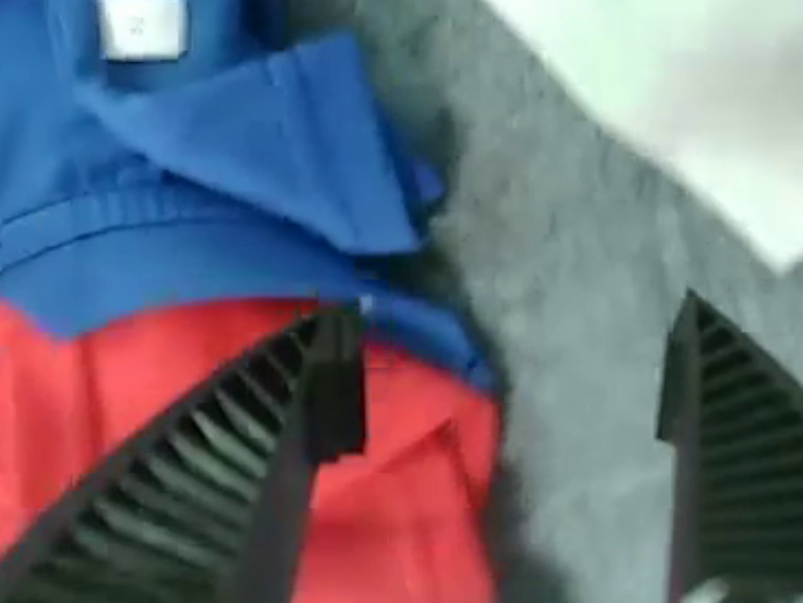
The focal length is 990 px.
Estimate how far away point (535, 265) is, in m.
0.225
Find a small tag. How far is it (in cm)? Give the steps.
Pixel: (144, 23)
Edge pixels: (100, 26), (185, 26)
Span in the image = 185 - 100 = 85 px
True span ≈ 1.7 cm
Depth = focal length * true span / span in the image = 990 * 1.7 / 85 = 19.8 cm
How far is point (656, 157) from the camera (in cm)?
21.0
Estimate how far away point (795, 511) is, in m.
0.089
